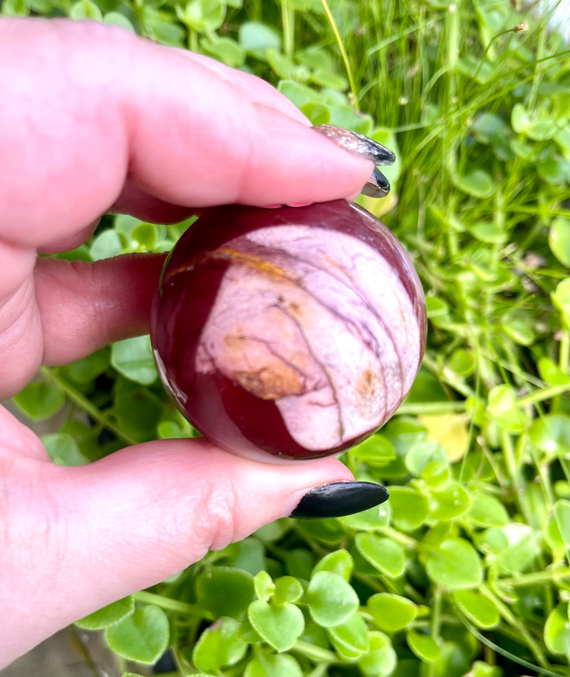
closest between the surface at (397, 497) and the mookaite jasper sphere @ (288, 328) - The mookaite jasper sphere @ (288, 328).
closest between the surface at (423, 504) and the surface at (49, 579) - The surface at (49, 579).
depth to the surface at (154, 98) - 6.1 inches.
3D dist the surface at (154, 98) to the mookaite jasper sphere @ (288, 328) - 2.0 inches.
